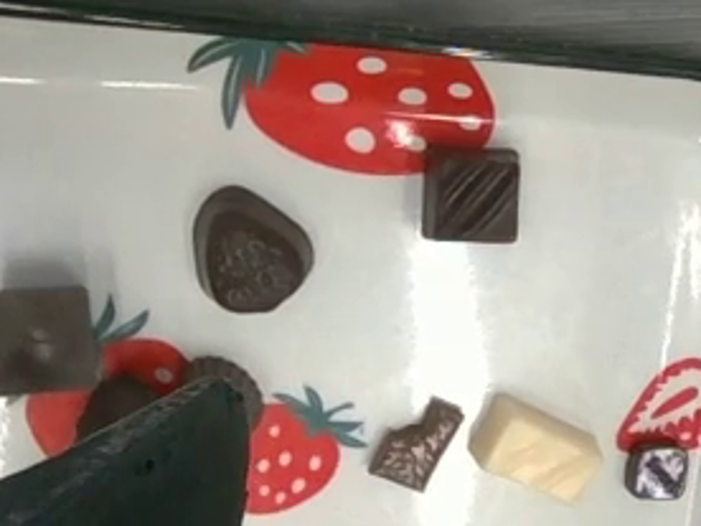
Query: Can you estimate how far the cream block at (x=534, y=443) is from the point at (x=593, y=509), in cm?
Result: 4.0 cm
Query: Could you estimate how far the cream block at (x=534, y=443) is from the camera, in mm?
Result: 319 mm
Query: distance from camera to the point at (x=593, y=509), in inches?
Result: 13.4 in
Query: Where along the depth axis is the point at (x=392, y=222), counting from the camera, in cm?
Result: 31.6 cm
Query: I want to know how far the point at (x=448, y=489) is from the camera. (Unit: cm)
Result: 33.6 cm
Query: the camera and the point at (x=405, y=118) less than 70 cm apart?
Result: yes
